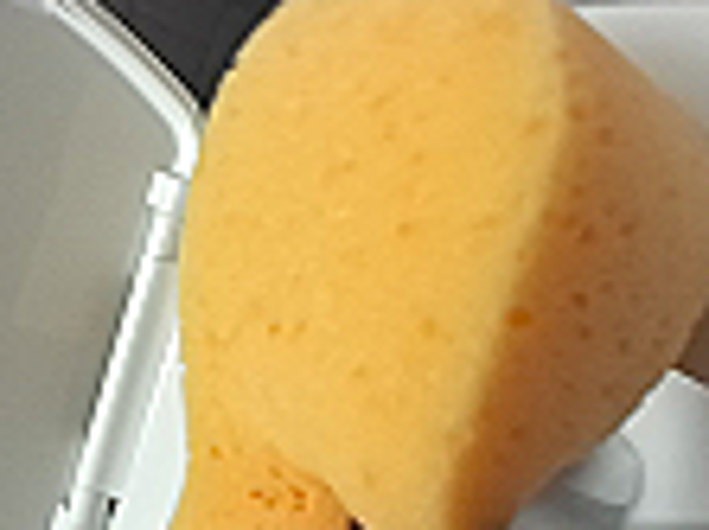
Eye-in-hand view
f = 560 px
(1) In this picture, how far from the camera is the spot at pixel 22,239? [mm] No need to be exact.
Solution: Estimated at 249 mm.
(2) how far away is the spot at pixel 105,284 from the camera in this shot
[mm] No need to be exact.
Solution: 271 mm from the camera.
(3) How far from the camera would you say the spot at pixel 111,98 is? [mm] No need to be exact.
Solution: About 254 mm from the camera.
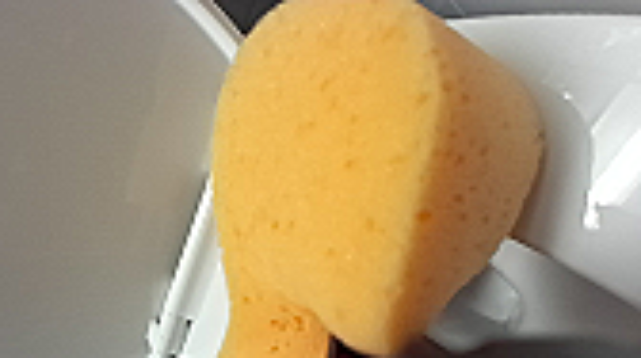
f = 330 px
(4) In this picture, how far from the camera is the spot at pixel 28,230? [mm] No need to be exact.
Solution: Estimated at 207 mm.
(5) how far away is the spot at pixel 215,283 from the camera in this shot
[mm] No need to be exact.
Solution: 244 mm from the camera.
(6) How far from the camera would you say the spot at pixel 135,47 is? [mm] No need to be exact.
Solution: About 198 mm from the camera.
